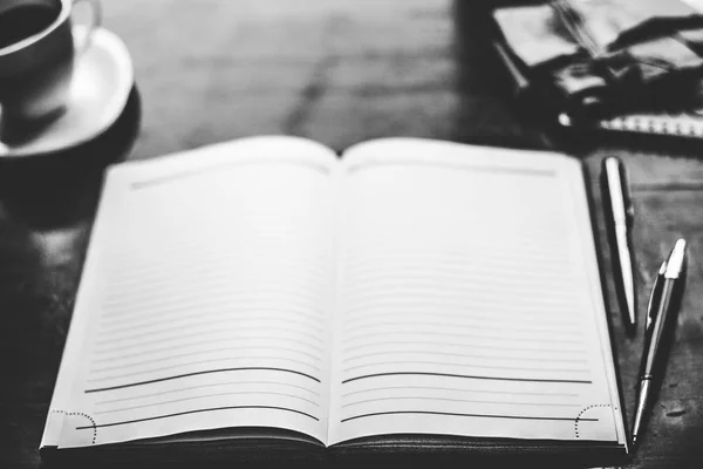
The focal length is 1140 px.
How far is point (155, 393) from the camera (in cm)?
58.2
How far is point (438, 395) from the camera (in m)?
0.57
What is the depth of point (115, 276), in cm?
63.3
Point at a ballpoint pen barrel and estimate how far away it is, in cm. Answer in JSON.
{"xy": [659, 333], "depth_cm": 59.2}
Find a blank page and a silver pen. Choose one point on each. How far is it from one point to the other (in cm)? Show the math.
Blank page: at (204, 297), depth ≈ 61.4 cm
Silver pen: at (659, 328), depth ≈ 59.4 cm
Difference in the image plane ≈ 24.0 cm
Depth difference = 61.4 - 59.4 = 2.0 cm
Distance = √(difference in the image plane² + depth difference²) = √(24.0² + 2.0²) = 24.1 cm
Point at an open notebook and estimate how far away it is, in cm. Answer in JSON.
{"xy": [341, 301], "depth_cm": 60.8}
